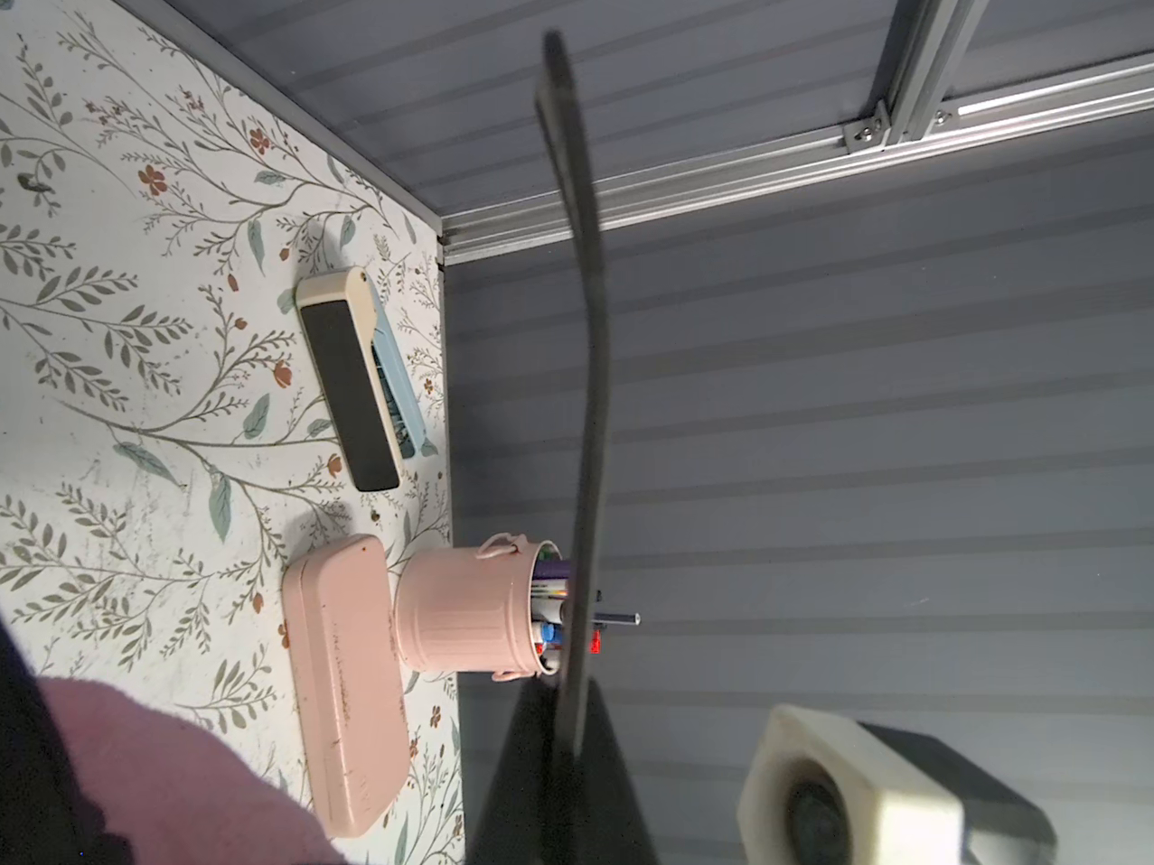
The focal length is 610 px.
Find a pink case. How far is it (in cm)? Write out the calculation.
Position in the image: (334, 581)
Edge pixels: (295, 694), (400, 680)
Span in the image = sqrt((400 - 295)^2 + (694 - 680)^2) = 106 px
Actual span ≈ 6.9 cm
Distance = focal length * actual span / span in the image = 610 * 6.9 / 106 = 39.7 cm
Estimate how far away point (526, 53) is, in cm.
43.9
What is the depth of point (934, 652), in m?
0.50
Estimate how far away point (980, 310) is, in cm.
52.4
